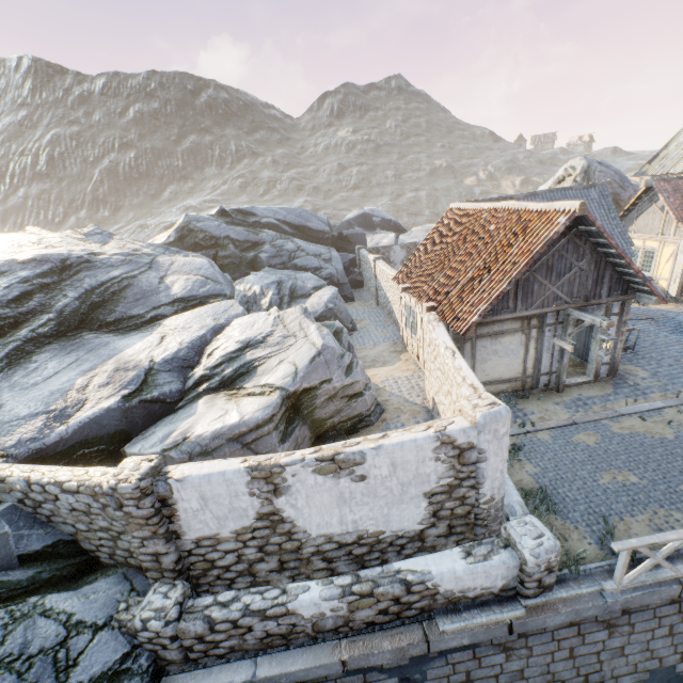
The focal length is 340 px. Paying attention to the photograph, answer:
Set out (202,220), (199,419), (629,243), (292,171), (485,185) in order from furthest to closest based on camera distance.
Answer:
(292,171)
(485,185)
(202,220)
(629,243)
(199,419)

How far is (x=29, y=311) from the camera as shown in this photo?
12.0m

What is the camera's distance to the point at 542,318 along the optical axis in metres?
10.6

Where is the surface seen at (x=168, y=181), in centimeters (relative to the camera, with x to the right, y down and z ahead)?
(-3923, -3609, 7725)

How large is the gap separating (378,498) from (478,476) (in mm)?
1852

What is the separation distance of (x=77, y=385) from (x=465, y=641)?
1088 centimetres

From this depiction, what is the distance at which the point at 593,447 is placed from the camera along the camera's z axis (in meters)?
9.05

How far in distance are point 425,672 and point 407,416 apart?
20.5ft

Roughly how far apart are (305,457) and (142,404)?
6.03 meters

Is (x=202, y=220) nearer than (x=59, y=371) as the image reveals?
No

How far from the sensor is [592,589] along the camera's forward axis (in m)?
5.94

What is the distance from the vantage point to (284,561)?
6.41 meters

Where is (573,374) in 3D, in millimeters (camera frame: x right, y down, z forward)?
(8438, 1183, 12414)

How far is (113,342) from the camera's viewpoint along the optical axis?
39.5ft

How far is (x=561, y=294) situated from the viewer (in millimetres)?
10094

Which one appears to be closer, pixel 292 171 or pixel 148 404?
pixel 148 404

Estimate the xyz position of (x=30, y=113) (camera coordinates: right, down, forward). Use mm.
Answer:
(-72533, -53125, 79625)

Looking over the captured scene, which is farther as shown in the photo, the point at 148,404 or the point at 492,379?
the point at 492,379

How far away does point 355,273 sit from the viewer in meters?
27.7

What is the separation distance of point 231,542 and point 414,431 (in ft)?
12.5

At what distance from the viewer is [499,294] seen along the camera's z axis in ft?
30.1

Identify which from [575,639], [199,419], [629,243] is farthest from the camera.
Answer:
[629,243]

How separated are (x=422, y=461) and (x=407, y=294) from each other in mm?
9743
